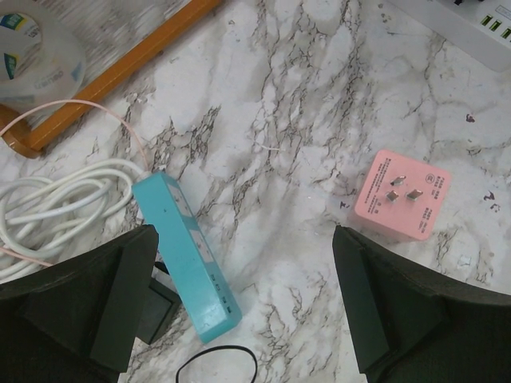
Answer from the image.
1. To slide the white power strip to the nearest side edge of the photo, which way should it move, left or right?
Right.
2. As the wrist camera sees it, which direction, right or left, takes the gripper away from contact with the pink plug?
Left.
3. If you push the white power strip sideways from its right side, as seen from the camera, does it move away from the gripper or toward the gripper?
Toward the gripper.
